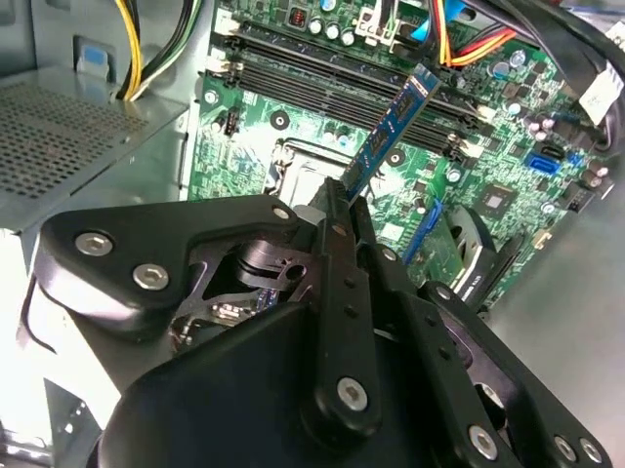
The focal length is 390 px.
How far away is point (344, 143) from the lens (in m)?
0.241

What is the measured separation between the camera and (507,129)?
22.6 cm

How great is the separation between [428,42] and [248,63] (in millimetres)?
99

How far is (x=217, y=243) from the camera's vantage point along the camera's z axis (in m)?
0.096

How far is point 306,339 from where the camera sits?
0.081 meters

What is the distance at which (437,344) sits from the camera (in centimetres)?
8.8

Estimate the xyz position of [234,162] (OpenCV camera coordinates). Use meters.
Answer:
(-0.050, -0.045, 0.256)

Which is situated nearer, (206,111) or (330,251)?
(330,251)

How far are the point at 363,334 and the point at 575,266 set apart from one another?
21.8cm

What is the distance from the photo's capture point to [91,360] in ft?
0.222

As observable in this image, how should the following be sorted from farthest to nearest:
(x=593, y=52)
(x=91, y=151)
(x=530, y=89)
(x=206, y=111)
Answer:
(x=206, y=111) → (x=530, y=89) → (x=91, y=151) → (x=593, y=52)

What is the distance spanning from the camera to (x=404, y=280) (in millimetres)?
120

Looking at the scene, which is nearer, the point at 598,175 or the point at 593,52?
the point at 593,52

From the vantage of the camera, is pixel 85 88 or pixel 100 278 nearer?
pixel 100 278

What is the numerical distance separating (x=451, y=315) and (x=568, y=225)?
18.9 cm

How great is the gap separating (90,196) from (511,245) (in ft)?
0.820

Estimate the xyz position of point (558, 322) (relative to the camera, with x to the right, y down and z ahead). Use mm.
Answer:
(153, 57, 238)

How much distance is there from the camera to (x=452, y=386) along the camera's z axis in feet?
0.252

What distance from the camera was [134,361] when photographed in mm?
69

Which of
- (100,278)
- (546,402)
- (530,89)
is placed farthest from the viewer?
(530,89)

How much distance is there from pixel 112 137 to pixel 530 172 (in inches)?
9.39

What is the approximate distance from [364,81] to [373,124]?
27mm

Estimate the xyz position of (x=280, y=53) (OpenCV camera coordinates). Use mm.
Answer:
(-16, -95, 206)
